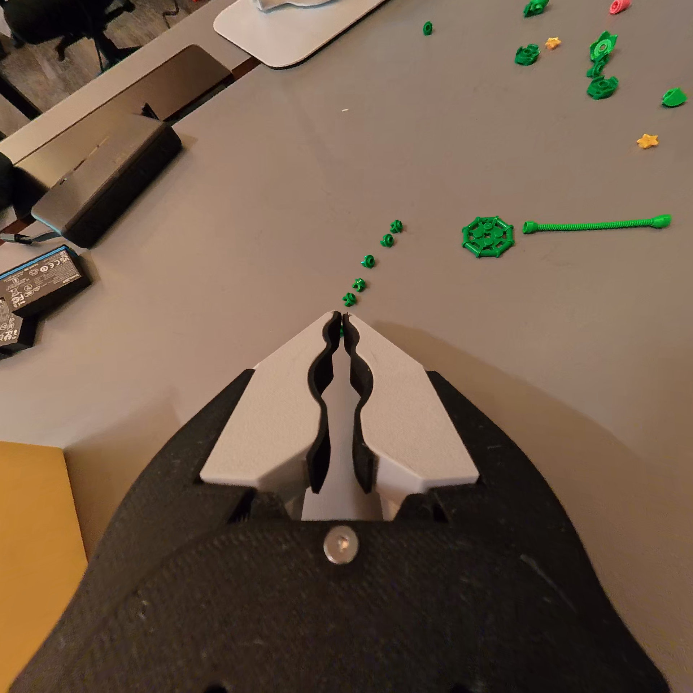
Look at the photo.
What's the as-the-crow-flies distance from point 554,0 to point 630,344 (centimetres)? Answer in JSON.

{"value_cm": 30}

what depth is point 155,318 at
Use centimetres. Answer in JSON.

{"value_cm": 21}

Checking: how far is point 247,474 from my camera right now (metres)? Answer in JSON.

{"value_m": 0.07}

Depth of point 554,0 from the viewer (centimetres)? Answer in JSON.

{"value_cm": 24}

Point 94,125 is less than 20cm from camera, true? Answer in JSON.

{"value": false}

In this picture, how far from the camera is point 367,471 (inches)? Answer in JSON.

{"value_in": 3}

